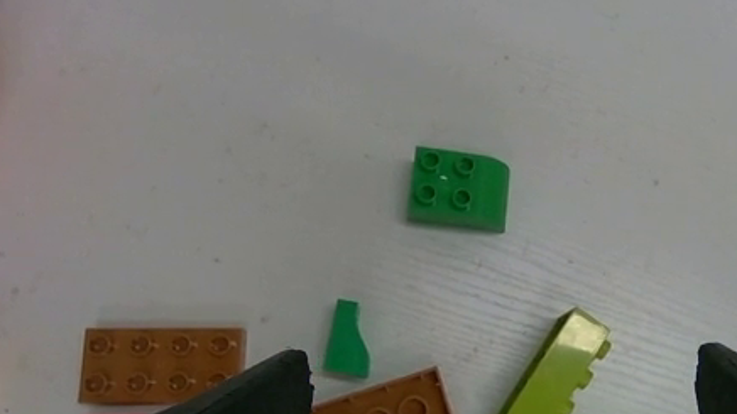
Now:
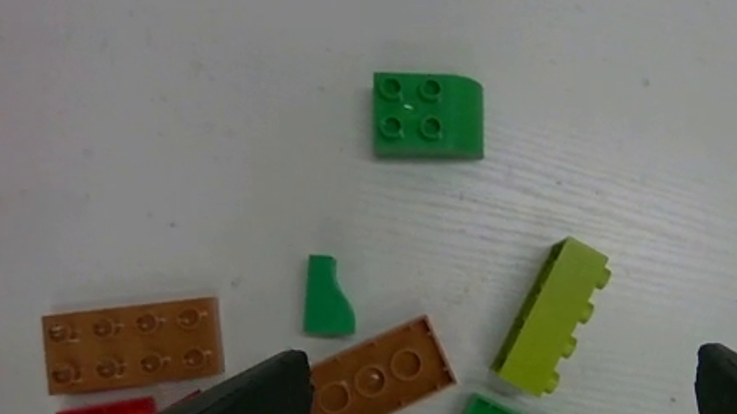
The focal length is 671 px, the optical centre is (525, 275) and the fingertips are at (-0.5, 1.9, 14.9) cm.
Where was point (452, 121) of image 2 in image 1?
[480, 195]
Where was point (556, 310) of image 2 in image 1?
[558, 373]
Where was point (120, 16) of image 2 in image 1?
[202, 78]
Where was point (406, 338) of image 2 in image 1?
[415, 387]
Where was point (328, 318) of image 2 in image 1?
[346, 360]
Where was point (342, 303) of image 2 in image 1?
[360, 347]
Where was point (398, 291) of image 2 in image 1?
[412, 344]
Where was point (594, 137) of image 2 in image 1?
[605, 224]
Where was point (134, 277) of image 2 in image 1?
[174, 303]
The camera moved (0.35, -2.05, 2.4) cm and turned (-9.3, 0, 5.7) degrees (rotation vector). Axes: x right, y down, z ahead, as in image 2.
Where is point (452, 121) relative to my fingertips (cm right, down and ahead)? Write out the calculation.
Match in image 1: (480, 195)
Lens distortion: small
Corrected for the turn = (480, 195) rotated by (9.3, 0, -5.7) degrees = (465, 87)
Disparity in y = 87 − 121 = -34 px
Pixels from centre = 87 − 275 = -188 px
Depth = (focal length × move down − pixels from centre × move ahead) ÷ disparity = (671 × (-2.05) − (-188) × 2.4) ÷ (-34) = (-1375.55 − (-451.2)) ÷ (-34) = -924.35 ÷ (-34) = 27.2 cm
Right of the camera = (x − centre x) × depth ÷ focal length = (452 − 525) × 27.2 ÷ 671 = -3.0 cm
Down from the camera = (y − centre y) × depth ÷ focal length = (121 − 275) × 27.2 ÷ 671 = -6.2 cm
Offset = (right, down, depth) − fingertips = (-3.0, -6.2, 27.2) − (-0.5, 1.9, 14.9) = (-2.5, -8.1, 12.3) cm
Between the fingers? no
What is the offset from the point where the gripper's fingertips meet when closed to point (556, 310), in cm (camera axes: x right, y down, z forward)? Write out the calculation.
Match in image 1: (558, 373)
Lens distortion: small
Corrected for the turn = (558, 373) rotated by (9.3, 0, -5.7) degrees = (562, 260)
Disparity in y = 260 − 310 = -50 px
Pixels from centre = 260 − 275 = -15 px
Depth = (focal length × move down − pixels from centre × move ahead) ÷ disparity = (671 × (-2.05) − (-15) × 2.4) ÷ (-50) = (-1375.55 − (-36)) ÷ (-50) = -1339.55 ÷ (-50) = 26.8 cm
Right of the camera = (x − centre x) × depth ÷ focal length = (556 − 525) × 26.8 ÷ 671 = 1.2 cm
Down from the camera = (y − centre y) × depth ÷ focal length = (310 − 275) × 26.8 ÷ 671 = 1.4 cm
Offset = (right, down, depth) − fingertips = (1.2, 1.4, 26.8) − (-0.5, 1.9, 14.9) = (1.7, -0.5, 11.9) cm
Between the fingers? no
